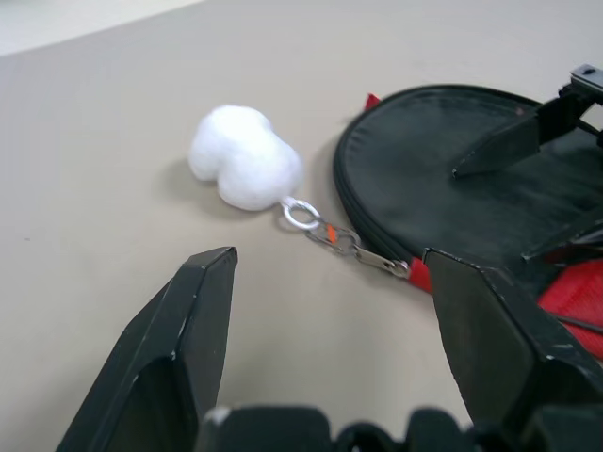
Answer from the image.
The depth at the spot at column 192, row 295 is 7.1 centimeters.
The depth of the spot at column 594, row 149 is 22.7 centimeters.
From where the picture was taken, the spot at column 553, row 288 is about 16.3 centimeters away.
The photo places the spot at column 311, row 194 at a depth of 21.6 centimeters.
The estimated depth of the spot at column 512, row 219 from the camera is 19.5 centimeters.
